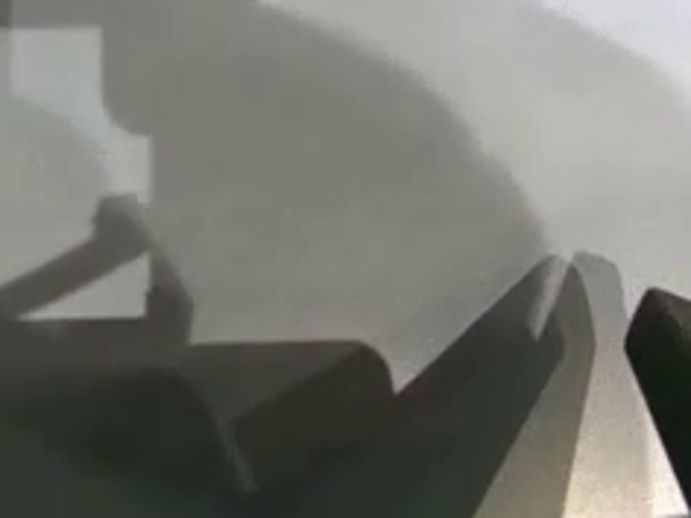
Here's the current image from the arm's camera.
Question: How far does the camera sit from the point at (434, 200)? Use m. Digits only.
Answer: 0.14

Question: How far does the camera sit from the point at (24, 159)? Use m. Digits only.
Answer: 0.13

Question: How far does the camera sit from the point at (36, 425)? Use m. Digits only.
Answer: 0.13

